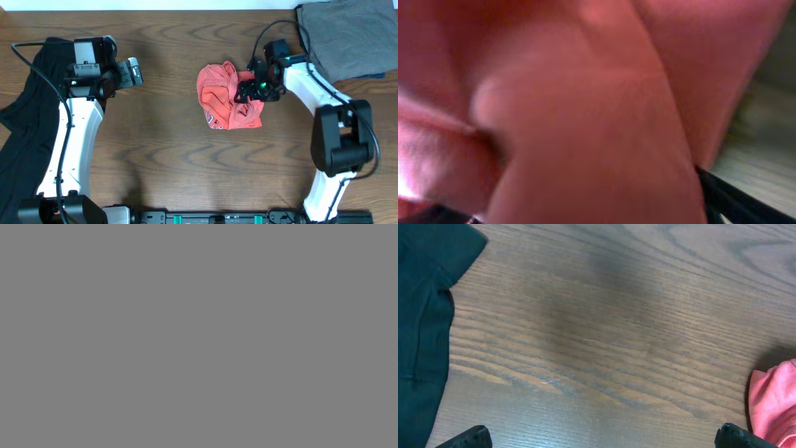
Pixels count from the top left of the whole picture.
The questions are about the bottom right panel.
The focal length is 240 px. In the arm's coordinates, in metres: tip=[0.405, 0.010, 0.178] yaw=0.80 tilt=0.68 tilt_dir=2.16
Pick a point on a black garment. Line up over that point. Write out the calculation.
Black garment: pixel (403, 330)
Spot straight below the gripper: (576, 415)
Error right in the image ≈ -0.192 m
Error up in the image ≈ 0.090 m
Image right, in the arm's axes = (cos(yaw), sin(yaw)) = (cos(0.80), sin(0.80)) = (0.697, 0.717)
Image up, in the arm's axes = (-sin(yaw), cos(yaw)) = (-0.717, 0.697)
Move = error right · image right + error up · image up = -0.192 · (0.697, 0.717) + 0.090 · (-0.717, 0.697) = (-0.198, -0.075) m
New position = tip + move = (0.405, 0.010) + (-0.198, -0.075) = (0.207, -0.065) m
Length of the move = √((-0.198)² + (-0.075)²) = 0.212 m
Lined up to begin with (within 0.02 m)? 0.212 ≥ 0.02, so no
